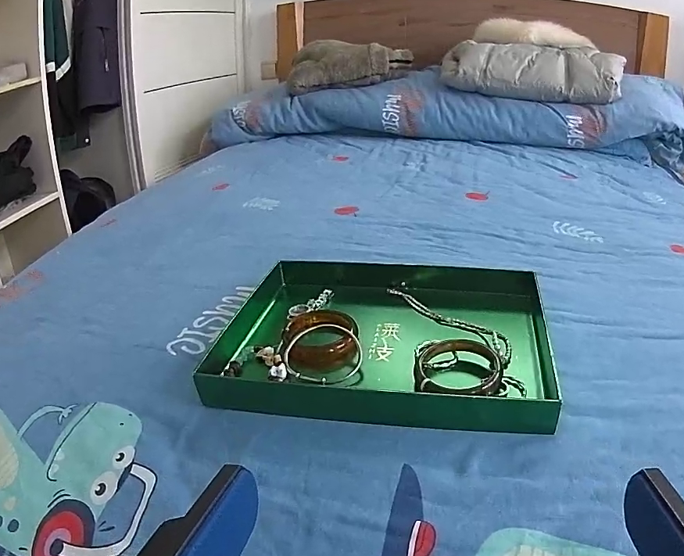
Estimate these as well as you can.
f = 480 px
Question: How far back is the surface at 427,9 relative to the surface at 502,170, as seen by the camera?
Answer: 23.8 inches

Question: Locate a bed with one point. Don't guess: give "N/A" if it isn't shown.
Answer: 626,303

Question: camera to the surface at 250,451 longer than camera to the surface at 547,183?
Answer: no

